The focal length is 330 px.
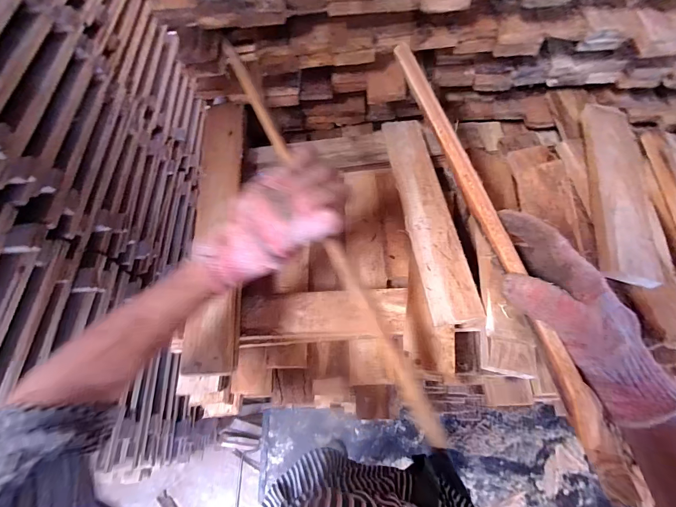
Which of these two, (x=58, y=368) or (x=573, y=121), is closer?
(x=58, y=368)

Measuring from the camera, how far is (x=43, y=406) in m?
0.25

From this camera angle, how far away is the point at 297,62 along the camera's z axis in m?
0.55

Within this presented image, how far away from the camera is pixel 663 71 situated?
1.879 ft

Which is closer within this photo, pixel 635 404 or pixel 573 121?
pixel 635 404

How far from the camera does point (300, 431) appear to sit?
1235mm

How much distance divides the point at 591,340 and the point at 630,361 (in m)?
0.03

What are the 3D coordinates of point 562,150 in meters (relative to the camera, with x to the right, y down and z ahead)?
(0.361, -0.166, 0.534)

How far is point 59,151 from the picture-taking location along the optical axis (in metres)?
0.70

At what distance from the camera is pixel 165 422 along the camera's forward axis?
3.507 feet

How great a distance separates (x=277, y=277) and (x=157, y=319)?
263 mm

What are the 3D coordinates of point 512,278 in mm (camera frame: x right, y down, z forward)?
(142, 20, 270)

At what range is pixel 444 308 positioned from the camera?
0.43 meters

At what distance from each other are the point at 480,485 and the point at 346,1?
1.39 m

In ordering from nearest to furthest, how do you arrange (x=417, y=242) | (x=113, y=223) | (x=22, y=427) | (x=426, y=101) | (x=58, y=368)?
1. (x=22, y=427)
2. (x=58, y=368)
3. (x=426, y=101)
4. (x=417, y=242)
5. (x=113, y=223)

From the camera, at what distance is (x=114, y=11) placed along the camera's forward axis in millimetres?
954

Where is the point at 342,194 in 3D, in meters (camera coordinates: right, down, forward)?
(0.004, -0.062, 0.350)

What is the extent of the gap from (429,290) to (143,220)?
959mm

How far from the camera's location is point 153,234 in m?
1.09

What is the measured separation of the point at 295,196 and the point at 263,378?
31.3cm

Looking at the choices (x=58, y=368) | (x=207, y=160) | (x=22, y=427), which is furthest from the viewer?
(x=207, y=160)

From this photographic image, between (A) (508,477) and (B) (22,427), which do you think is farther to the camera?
(A) (508,477)

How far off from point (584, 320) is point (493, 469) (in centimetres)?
118.2
